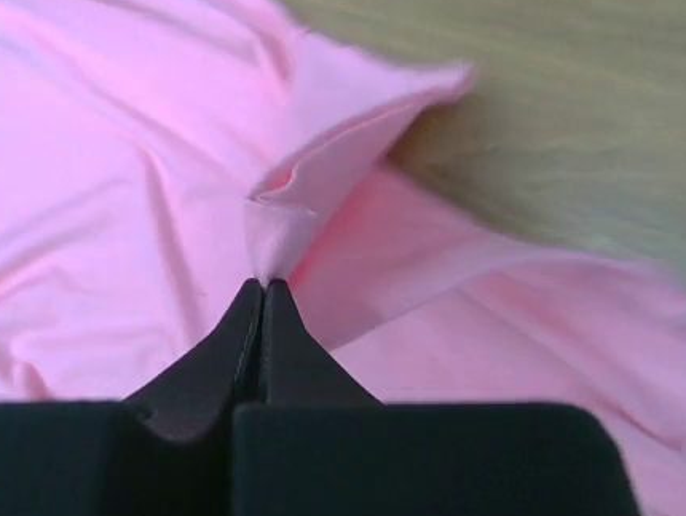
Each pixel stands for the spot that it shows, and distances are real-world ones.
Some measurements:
direct distance the point at 240,211–the point at 94,363: 0.112 metres
direct distance the point at 275,98–the point at 367,93: 0.045 metres
direct distance the point at 214,275–the point at 567,40: 0.182 metres
distance from camera to the point at 567,40: 0.252 metres
the point at 275,98 distance to camera: 0.283 metres
farther from camera (the point at 367,93 vs the point at 94,363): The point at 94,363
the point at 48,318 depth from viewpoint: 0.323 metres
distance camera to the point at 214,275: 0.295 metres
